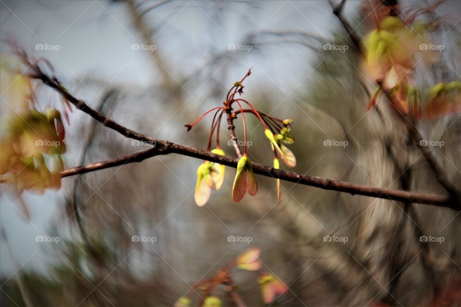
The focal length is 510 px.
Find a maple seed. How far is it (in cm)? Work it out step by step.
Pixel: (244, 180)
Edges: (240, 200), (246, 155)
Span in pixels = √((246 − 240)² + (200 − 155)²) = 45 px
Real span ≈ 1.8 cm
Distance = focal length × real span / span in pixels = 510 × 1.8 / 45 = 20.4 cm
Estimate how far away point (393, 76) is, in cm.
21.8
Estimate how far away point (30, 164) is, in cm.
20.7
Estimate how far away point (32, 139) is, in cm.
20.7
